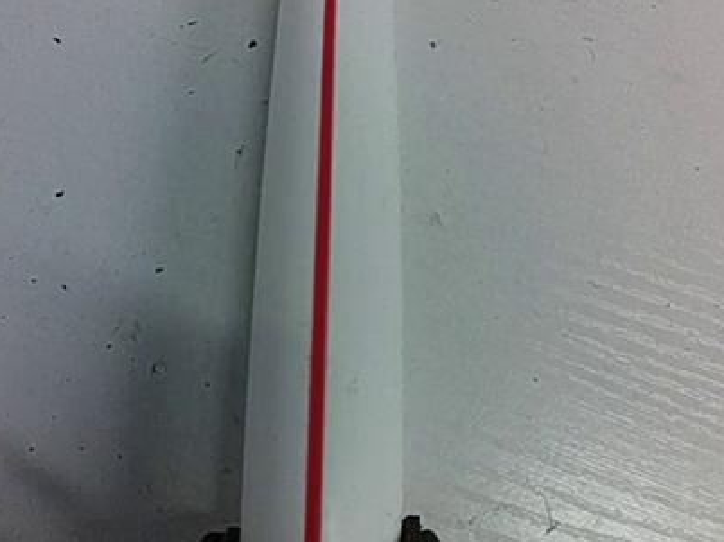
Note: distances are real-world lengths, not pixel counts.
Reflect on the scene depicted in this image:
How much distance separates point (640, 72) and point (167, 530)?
0.469 ft

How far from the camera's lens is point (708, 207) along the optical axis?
119 millimetres

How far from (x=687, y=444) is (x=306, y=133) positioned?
0.096 m

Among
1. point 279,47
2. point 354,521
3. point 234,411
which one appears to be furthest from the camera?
point 279,47

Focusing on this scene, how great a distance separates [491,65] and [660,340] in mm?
71

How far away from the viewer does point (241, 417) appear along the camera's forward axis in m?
0.108

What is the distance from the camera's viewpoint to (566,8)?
14.0 centimetres

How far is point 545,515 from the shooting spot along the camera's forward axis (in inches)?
3.95

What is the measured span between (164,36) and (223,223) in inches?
2.25

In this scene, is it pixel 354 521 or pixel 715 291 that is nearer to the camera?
pixel 354 521

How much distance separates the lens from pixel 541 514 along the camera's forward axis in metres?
0.101

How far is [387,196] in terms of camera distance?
119 mm

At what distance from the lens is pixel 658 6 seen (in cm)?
14.0

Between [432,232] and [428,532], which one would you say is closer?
[428,532]

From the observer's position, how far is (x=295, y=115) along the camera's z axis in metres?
0.122

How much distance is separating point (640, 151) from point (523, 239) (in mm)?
36

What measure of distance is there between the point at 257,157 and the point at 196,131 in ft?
0.054

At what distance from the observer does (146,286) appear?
0.118 metres

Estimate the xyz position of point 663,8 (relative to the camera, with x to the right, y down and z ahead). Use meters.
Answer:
(0.081, -0.069, 0.139)

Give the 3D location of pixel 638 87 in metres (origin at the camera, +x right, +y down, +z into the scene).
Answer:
(0.066, -0.043, 0.131)

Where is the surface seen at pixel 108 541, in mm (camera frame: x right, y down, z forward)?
(-47, 51, 100)

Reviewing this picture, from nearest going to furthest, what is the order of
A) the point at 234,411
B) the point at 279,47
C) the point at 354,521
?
1. the point at 354,521
2. the point at 234,411
3. the point at 279,47
